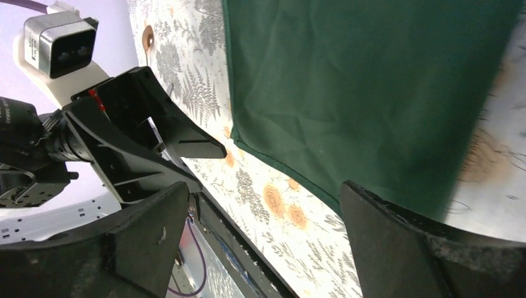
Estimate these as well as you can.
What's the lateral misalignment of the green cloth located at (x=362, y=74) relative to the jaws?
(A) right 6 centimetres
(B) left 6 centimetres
A
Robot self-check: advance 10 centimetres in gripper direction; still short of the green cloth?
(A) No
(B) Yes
A
